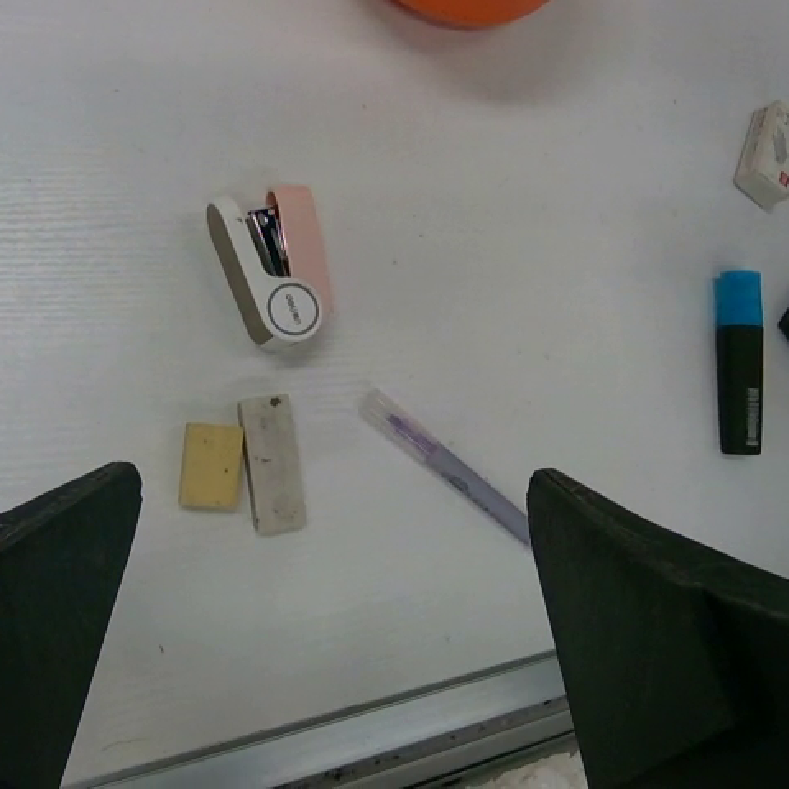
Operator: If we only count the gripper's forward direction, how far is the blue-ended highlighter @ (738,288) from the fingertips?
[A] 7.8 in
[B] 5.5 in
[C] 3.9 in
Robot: [A] 7.8 in
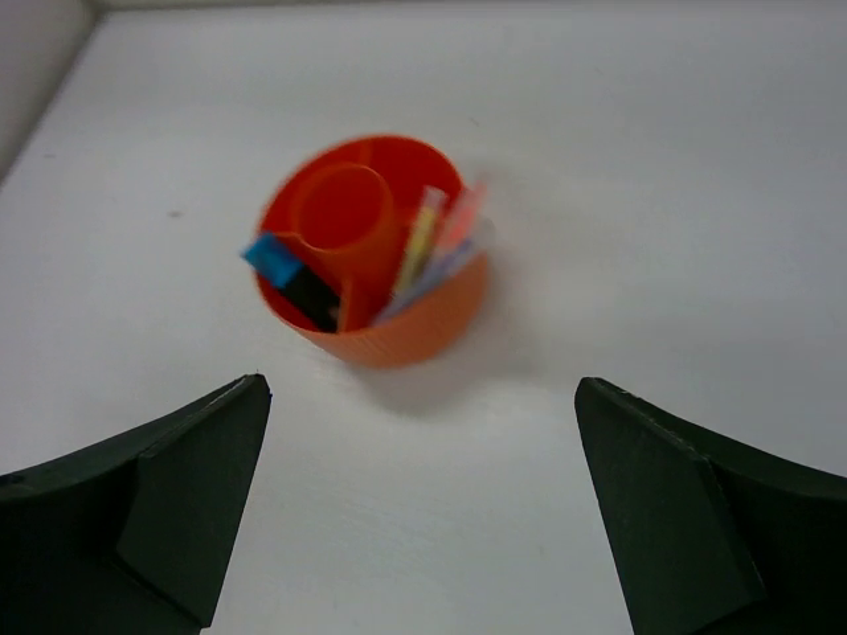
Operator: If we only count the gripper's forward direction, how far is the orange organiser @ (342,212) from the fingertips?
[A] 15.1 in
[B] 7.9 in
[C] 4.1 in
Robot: [B] 7.9 in
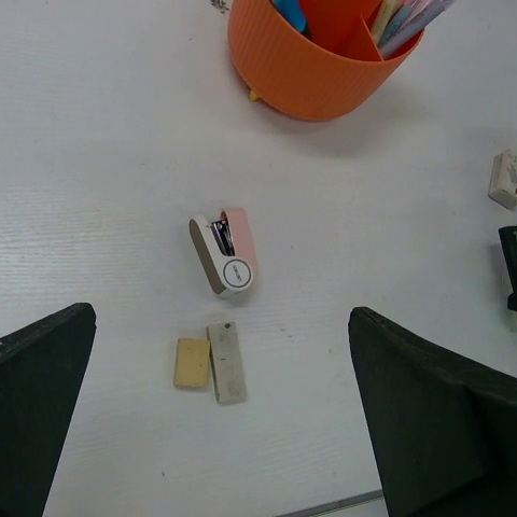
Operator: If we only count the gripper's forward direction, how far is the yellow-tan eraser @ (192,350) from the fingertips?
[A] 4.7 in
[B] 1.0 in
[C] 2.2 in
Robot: [C] 2.2 in
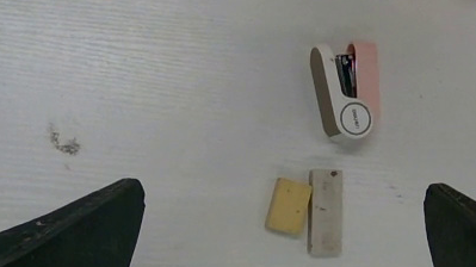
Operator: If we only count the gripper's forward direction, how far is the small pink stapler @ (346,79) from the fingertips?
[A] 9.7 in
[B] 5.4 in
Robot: [B] 5.4 in
